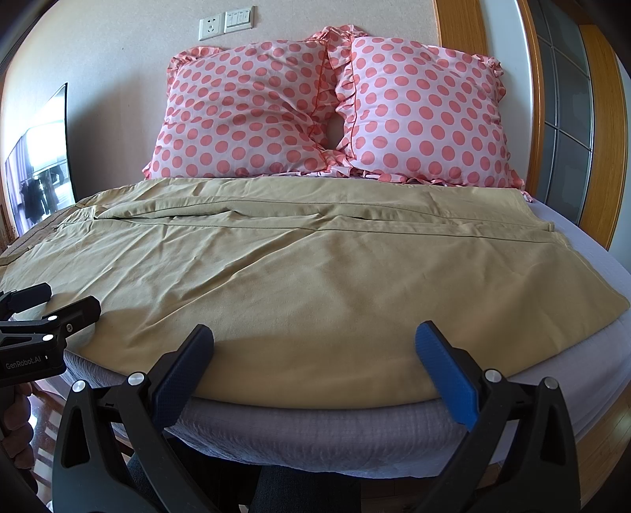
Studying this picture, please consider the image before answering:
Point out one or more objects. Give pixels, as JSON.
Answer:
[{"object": "dark screen", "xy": [40, 170]}]

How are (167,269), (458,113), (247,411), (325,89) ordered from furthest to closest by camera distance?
1. (325,89)
2. (458,113)
3. (167,269)
4. (247,411)

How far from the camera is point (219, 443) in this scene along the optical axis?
0.245ft

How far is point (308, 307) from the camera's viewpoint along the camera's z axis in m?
0.135

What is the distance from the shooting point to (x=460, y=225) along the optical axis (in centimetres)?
23.0

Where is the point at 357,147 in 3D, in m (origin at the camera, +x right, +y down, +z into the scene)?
(0.083, -0.212, 0.435)

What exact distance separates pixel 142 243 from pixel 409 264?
0.256 metres

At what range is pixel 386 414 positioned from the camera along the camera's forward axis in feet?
0.261

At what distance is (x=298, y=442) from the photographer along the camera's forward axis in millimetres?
72

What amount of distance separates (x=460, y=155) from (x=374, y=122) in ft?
0.576

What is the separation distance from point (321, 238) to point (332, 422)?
0.151 meters

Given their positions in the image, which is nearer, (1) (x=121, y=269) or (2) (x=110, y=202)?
(1) (x=121, y=269)

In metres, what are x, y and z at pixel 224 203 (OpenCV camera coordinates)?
(-0.103, -0.061, 0.258)

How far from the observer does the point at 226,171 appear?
44.2cm

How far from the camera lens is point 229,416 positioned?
0.261 feet

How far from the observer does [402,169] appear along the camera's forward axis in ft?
1.333

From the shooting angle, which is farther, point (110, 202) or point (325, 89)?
point (325, 89)

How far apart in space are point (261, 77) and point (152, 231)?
0.423 m
